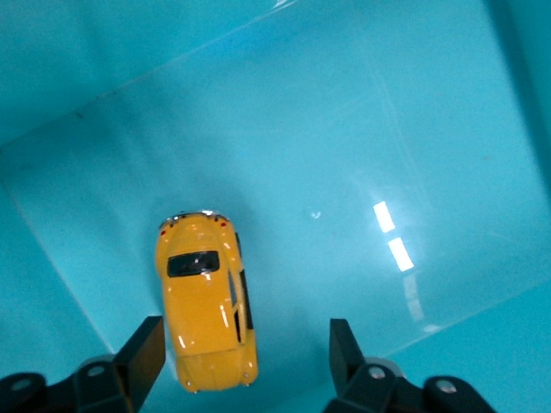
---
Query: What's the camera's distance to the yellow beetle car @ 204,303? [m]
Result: About 0.174 meters.
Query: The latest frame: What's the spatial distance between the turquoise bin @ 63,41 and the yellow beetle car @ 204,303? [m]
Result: Looks like 0.127 meters.
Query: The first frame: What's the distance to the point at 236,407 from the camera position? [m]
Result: Roughly 0.226 meters.
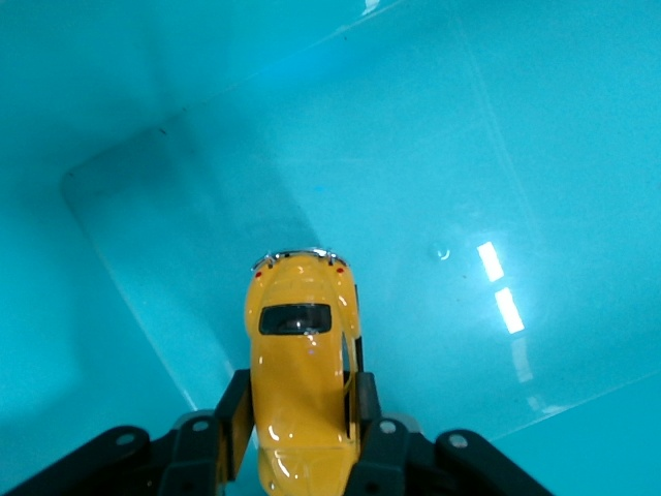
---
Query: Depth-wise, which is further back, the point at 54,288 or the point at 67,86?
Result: The more distant is the point at 54,288.
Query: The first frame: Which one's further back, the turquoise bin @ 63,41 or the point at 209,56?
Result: I'd go with the point at 209,56.
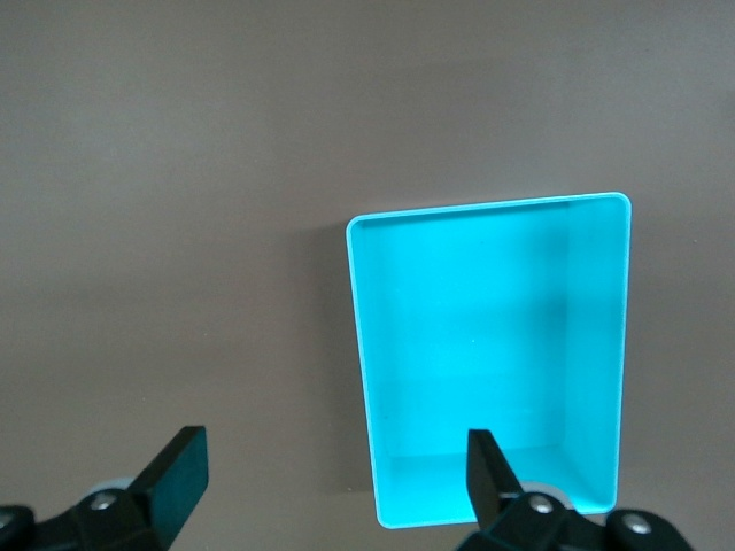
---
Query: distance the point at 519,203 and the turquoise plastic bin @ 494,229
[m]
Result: Best guess: 0.068 meters.
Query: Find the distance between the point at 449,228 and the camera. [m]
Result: The point at 449,228 sits about 0.477 meters away.
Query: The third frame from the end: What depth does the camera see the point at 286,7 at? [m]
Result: 0.186 meters or so.
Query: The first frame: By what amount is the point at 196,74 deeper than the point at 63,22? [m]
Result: Around 0.070 meters deeper.
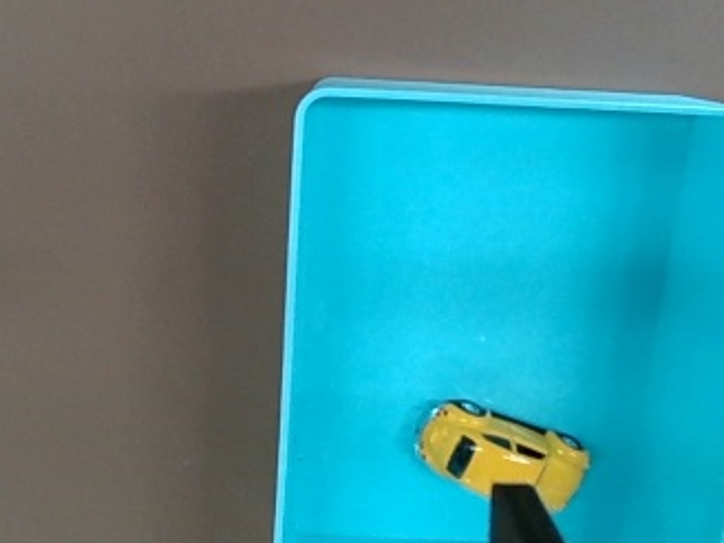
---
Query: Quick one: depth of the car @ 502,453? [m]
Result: Its depth is about 0.522 meters.
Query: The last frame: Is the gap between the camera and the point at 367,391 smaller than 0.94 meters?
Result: yes
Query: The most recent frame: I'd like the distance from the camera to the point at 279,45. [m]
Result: Roughly 0.464 meters from the viewpoint.
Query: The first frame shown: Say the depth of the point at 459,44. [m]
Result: Roughly 0.197 meters.
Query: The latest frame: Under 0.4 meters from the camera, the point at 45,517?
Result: no
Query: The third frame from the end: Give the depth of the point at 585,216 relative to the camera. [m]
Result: The camera is 0.192 meters from the point at 585,216.
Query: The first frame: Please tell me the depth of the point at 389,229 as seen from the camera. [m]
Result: 0.214 meters from the camera.
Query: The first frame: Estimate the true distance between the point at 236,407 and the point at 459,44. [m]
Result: About 0.259 meters apart.
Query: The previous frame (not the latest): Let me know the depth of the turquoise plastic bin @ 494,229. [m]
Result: Its depth is about 0.477 meters.
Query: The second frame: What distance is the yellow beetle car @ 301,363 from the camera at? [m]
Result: Around 0.144 meters.
